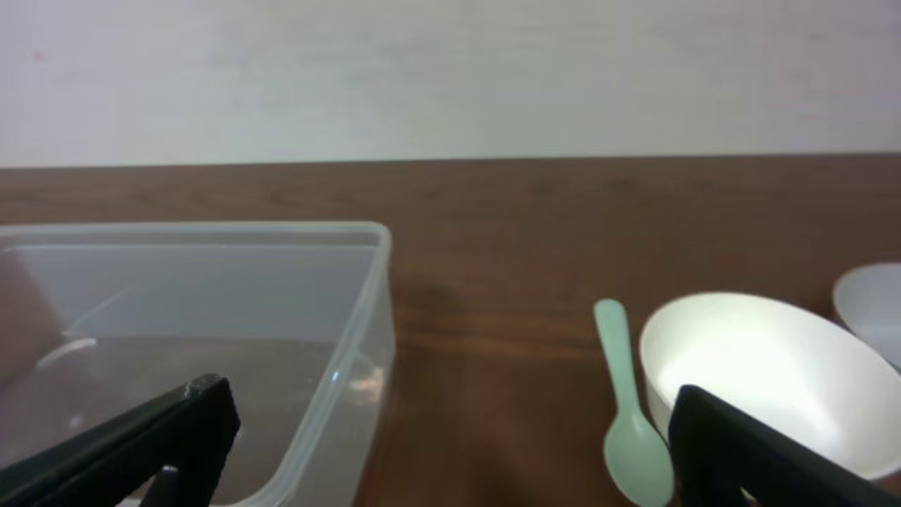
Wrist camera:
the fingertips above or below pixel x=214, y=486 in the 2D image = Above.
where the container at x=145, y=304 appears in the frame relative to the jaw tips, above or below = Above.
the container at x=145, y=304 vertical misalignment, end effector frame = Down 4.2 in.
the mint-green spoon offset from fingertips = Right 4.0 in, then down 5.0 in, then forward 4.1 in.
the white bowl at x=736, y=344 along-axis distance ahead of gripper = 6.2 in.
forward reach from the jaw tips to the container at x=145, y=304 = 8.7 in.
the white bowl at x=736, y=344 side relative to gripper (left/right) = Right.
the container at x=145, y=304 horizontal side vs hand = Left.
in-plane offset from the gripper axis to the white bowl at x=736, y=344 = Right 7.0 in, then down 3.8 in.
